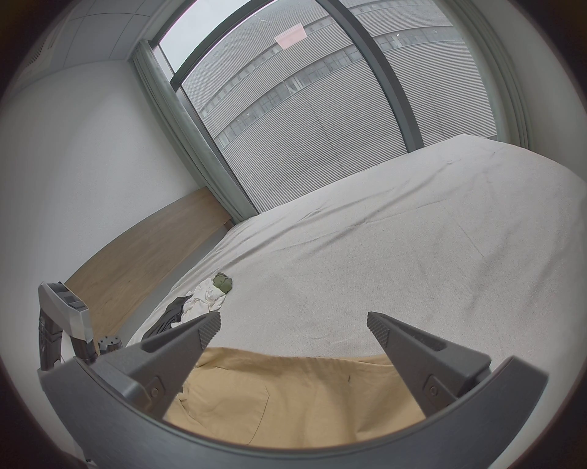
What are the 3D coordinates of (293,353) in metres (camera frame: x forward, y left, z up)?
(0.222, -0.001, -0.191)

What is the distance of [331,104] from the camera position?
0.88m

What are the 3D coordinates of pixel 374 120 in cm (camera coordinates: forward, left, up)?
(86.4, -56.1, 78.7)

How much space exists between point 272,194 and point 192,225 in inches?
28.06

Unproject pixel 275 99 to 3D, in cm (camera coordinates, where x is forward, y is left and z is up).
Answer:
(94.5, 13.2, 100.3)

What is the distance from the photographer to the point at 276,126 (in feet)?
3.47

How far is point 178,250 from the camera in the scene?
0.97 meters

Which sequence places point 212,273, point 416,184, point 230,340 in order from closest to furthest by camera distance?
point 230,340 → point 416,184 → point 212,273

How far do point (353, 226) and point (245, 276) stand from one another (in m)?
0.39

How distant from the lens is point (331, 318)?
24.5 cm

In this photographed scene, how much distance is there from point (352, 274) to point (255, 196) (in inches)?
50.31

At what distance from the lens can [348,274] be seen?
0.31m

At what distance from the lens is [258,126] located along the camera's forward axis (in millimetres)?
1085

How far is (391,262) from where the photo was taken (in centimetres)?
27.0

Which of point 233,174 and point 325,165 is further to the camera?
point 233,174

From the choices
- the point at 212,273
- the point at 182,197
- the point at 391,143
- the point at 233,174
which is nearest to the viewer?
the point at 212,273

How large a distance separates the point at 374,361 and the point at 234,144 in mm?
1541

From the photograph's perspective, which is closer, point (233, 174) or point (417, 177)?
point (417, 177)

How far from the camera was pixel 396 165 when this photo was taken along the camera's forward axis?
684 millimetres

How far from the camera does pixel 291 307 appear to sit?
1.027ft

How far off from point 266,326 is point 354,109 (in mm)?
1279

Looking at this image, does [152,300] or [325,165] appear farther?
[325,165]

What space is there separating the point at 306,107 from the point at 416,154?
0.79 metres
